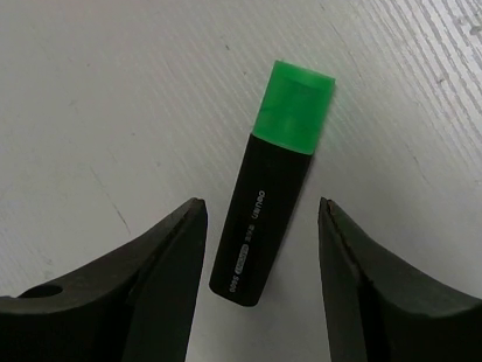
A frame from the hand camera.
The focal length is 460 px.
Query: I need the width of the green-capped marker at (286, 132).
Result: I'd estimate 2.6 centimeters.
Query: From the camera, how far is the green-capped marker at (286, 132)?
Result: Roughly 18.4 centimeters.
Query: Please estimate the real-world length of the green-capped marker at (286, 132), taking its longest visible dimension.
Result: 10.4 centimeters, roughly.
